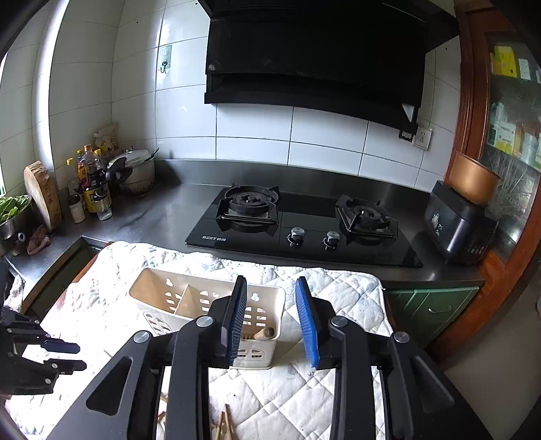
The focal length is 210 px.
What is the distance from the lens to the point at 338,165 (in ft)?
2.947

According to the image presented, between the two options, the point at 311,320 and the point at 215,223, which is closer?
the point at 311,320

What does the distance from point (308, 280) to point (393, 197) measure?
72.7 centimetres

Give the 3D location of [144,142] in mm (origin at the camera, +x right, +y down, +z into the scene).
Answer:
(-651, -409, 908)

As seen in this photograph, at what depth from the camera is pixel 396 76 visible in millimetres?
582

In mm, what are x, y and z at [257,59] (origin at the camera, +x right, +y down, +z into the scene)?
(-46, -604, 627)

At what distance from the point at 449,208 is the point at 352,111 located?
20.47 inches

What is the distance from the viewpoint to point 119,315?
1.016 feet

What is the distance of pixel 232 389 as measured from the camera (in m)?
0.236

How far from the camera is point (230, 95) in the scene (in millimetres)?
729

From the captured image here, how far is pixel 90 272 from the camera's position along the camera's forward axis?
0.387m

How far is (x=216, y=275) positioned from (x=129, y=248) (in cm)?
27.8

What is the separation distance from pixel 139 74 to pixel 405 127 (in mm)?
1273

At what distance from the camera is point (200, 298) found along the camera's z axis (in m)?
0.271

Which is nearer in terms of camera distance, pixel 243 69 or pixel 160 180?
pixel 243 69

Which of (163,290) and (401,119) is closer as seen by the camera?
(163,290)

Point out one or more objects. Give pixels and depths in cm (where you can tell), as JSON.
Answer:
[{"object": "wooden cabinet", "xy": [475, 99]}, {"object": "copper-coloured pot", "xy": [472, 182]}, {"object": "dark cooker", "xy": [455, 226]}, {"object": "round wooden board", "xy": [43, 195]}, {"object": "black range hood", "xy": [314, 61], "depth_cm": 61.2}, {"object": "lidded pot", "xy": [136, 171], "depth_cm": 77.2}]

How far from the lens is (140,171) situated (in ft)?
2.592
